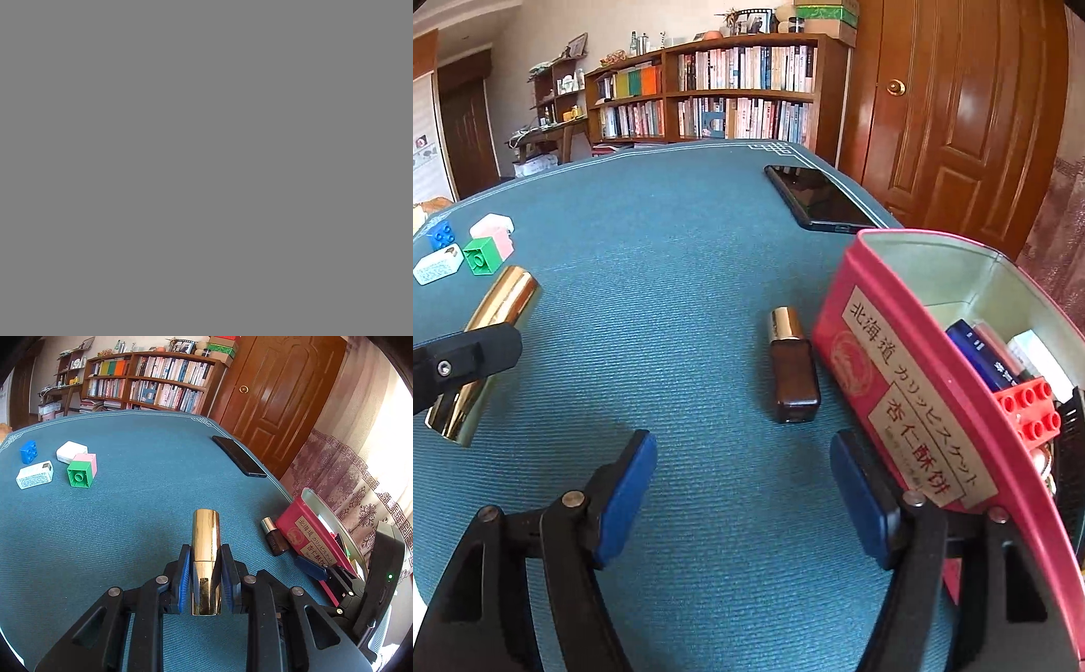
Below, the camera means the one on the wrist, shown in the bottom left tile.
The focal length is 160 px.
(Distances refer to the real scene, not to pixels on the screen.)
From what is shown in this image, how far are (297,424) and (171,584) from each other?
4.803 ft

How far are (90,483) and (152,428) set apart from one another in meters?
0.23

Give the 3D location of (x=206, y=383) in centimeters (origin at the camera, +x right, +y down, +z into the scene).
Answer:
(1.7, -96.7, 94.3)

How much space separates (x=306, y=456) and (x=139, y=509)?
49.26 inches

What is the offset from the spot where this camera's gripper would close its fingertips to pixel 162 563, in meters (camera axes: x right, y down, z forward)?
(-0.042, 0.020, 0.018)

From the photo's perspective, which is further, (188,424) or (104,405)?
(104,405)

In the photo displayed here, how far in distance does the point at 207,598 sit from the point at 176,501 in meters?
0.14

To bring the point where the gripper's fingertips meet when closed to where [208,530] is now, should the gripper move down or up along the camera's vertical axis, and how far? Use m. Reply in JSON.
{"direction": "up", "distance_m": 0.019}

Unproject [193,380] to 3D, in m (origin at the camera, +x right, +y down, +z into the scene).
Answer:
(-0.083, -1.013, 0.949)

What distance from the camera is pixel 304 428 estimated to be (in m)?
1.02

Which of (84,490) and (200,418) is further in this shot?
(200,418)

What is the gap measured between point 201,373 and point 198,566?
1.34 metres

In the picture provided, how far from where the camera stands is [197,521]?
12.1 cm

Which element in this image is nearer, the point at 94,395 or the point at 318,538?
the point at 318,538

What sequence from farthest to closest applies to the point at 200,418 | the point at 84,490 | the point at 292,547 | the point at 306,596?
the point at 200,418 → the point at 292,547 → the point at 84,490 → the point at 306,596

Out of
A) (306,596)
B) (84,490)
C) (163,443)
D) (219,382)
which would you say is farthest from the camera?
(219,382)

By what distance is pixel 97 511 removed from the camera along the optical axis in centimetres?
15.6

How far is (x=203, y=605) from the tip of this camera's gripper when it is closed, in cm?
4.9

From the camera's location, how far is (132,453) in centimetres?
24.8

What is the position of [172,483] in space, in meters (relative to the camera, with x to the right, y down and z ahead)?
(-0.047, -0.037, 0.230)

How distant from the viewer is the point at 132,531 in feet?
0.52

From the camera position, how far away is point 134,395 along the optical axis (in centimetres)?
110.8

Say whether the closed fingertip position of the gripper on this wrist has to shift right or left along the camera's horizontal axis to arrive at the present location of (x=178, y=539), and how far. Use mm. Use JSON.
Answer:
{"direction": "left", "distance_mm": 28}

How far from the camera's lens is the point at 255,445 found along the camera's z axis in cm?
128.1

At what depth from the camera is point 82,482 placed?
0.16m

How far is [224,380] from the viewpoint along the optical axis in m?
1.00

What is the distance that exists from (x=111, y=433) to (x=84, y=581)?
29.8 centimetres
